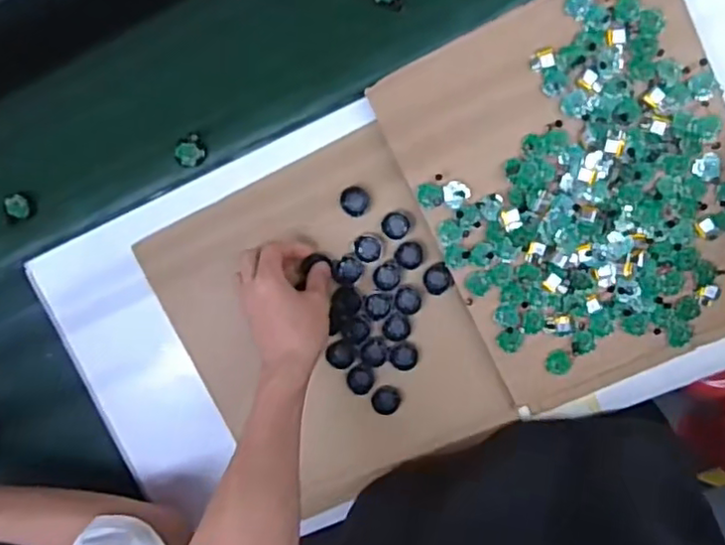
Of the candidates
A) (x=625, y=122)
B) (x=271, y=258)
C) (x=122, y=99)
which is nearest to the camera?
(x=625, y=122)

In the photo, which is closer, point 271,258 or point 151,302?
point 271,258

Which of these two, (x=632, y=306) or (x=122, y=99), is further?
(x=122, y=99)

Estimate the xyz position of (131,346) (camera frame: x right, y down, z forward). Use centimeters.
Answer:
(-25.5, 8.4, 74.2)

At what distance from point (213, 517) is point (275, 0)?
47.5 centimetres

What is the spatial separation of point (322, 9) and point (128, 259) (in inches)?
13.18

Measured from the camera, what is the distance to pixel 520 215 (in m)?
0.58

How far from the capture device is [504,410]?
64.5 cm

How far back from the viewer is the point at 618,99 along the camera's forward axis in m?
0.55

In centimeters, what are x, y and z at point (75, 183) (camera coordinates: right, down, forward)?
(-30.0, -9.4, 71.2)

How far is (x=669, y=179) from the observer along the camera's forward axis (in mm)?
554

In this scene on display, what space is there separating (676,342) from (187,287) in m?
0.50

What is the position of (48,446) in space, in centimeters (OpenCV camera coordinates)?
(-33.6, 18.8, 72.6)

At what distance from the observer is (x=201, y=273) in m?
0.69

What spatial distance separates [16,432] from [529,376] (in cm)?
55.9

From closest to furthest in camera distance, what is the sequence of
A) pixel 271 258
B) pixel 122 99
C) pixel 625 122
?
pixel 625 122 < pixel 271 258 < pixel 122 99

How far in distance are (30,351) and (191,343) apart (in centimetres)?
17.7

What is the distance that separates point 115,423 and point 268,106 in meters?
0.39

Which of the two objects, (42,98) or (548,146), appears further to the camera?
(42,98)

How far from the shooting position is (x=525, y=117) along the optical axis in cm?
57.6

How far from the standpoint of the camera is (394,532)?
0.49 metres

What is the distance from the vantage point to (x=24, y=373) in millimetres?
739

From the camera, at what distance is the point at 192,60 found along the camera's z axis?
2.176 feet
